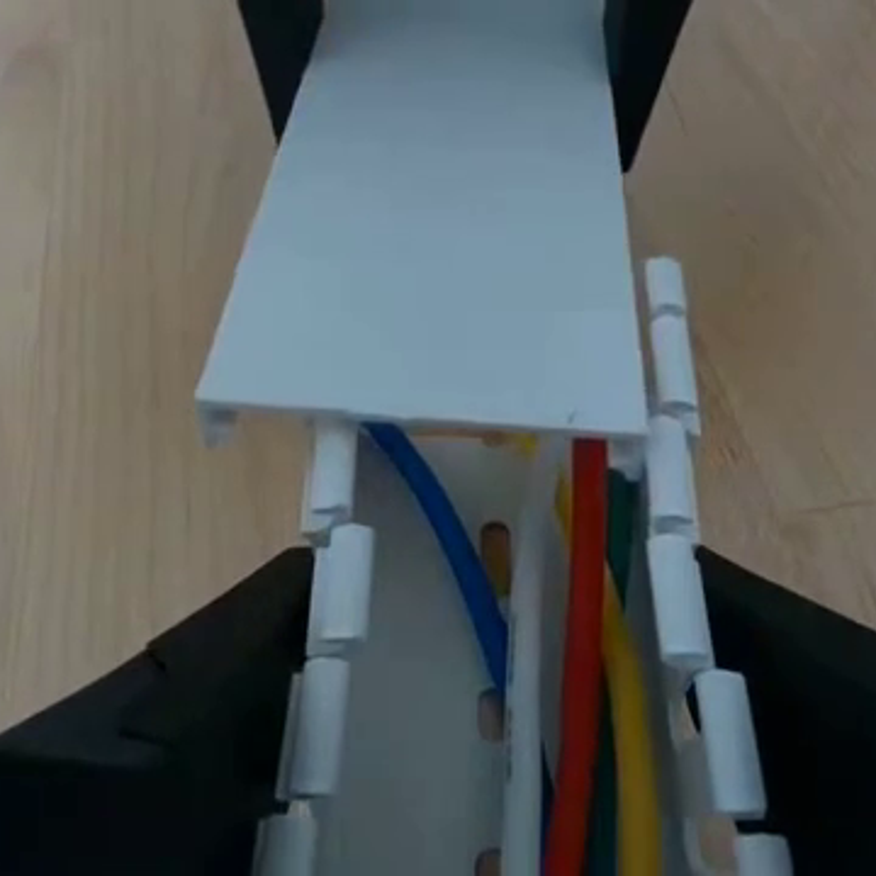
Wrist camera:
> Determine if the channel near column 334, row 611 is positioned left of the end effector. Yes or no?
yes
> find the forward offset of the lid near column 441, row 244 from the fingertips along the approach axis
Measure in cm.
1.1 cm
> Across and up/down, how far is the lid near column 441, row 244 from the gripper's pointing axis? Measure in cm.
left 0.9 cm, up 4.4 cm
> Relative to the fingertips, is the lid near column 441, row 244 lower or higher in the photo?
higher
